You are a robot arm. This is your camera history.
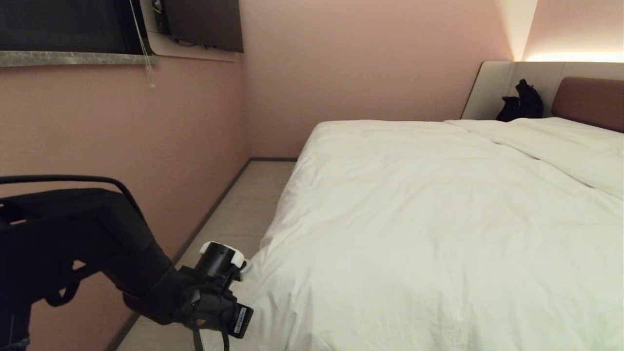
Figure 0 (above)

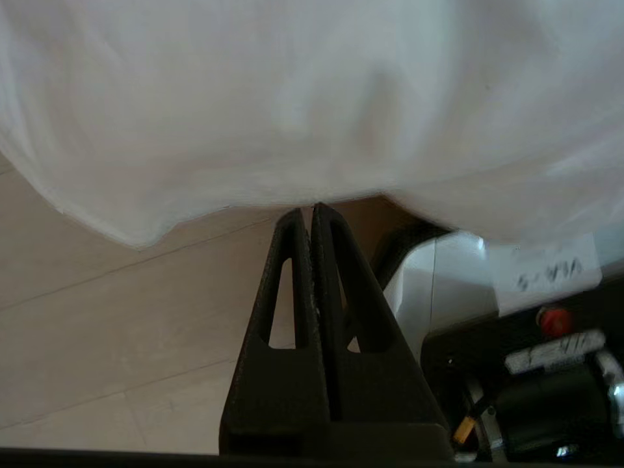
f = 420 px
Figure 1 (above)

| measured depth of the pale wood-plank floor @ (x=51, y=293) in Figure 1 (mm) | 610 |
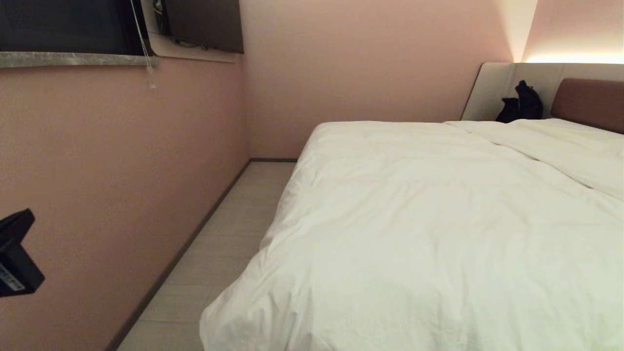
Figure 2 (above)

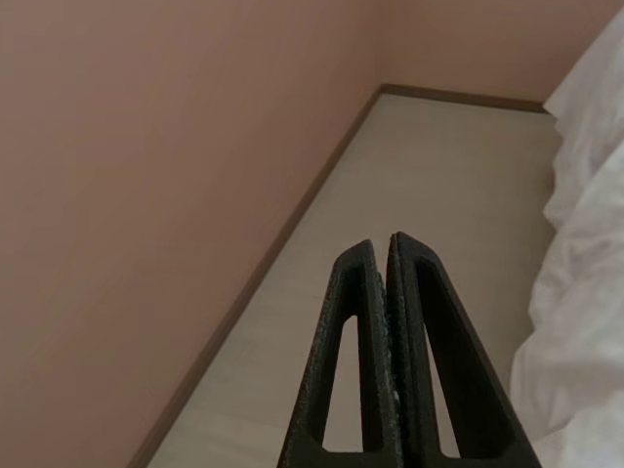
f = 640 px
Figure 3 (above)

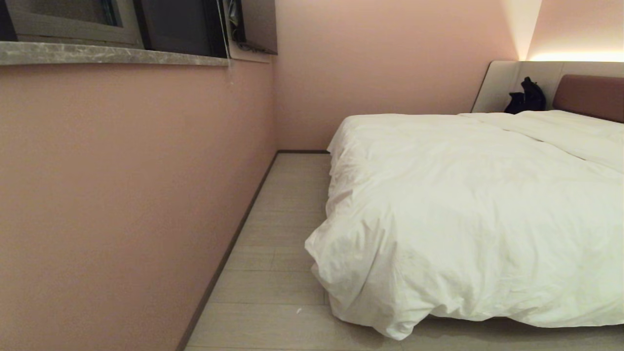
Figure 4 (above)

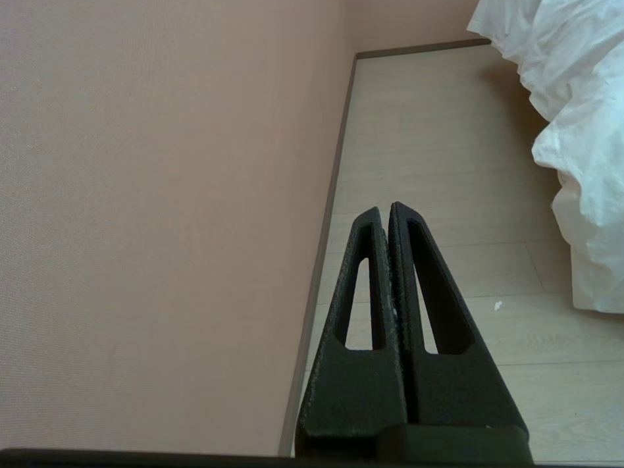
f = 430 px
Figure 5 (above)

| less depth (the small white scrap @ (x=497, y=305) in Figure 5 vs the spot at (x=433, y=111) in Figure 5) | small white scrap @ (x=497, y=305) in Figure 5 |
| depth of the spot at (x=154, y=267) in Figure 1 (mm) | 621 |
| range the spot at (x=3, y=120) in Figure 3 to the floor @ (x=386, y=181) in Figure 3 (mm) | 1443 |
